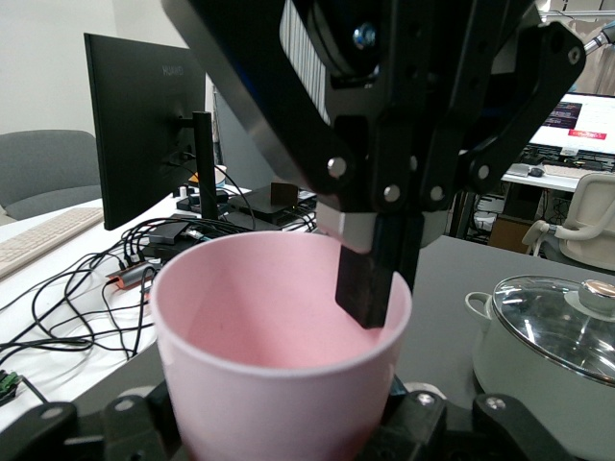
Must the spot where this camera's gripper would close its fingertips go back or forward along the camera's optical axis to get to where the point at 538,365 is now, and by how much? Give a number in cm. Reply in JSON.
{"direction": "forward", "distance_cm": 28.6}

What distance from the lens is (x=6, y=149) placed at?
1.43 m

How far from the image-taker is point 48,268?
2.654ft

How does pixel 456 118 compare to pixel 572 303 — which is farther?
pixel 572 303

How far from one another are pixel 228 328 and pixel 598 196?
1841mm

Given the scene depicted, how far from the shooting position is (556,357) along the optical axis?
43.5cm

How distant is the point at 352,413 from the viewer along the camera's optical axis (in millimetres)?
86

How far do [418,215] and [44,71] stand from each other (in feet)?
8.04

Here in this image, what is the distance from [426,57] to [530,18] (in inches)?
2.13

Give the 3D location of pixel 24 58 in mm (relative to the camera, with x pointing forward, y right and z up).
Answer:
(1839, -1422, 877)

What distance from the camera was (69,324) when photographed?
0.65 meters

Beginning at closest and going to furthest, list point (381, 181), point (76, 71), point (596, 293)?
point (381, 181), point (596, 293), point (76, 71)

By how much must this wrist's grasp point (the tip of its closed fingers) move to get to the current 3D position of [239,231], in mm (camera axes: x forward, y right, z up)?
(753, -164, 69)

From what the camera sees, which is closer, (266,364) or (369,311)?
(369,311)

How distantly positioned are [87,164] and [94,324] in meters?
1.31

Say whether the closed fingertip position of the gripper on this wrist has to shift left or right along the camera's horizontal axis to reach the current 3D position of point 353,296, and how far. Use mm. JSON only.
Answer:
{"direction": "right", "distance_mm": 24}

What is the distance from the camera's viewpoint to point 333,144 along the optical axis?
10.0 centimetres

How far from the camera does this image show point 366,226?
0.353 ft

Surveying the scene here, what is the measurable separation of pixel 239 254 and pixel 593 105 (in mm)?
2640

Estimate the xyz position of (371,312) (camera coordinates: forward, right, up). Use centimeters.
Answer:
(11.4, 1.9, -2.4)

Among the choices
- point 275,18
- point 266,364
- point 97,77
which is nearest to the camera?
point 275,18

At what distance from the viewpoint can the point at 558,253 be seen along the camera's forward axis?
1.75m

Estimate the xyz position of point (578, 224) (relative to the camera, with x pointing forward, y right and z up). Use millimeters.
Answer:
(1590, 1157, 44)

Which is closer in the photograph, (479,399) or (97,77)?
(479,399)

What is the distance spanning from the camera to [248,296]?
134mm

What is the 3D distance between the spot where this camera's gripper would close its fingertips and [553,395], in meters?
0.43

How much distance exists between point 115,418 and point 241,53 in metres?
0.10
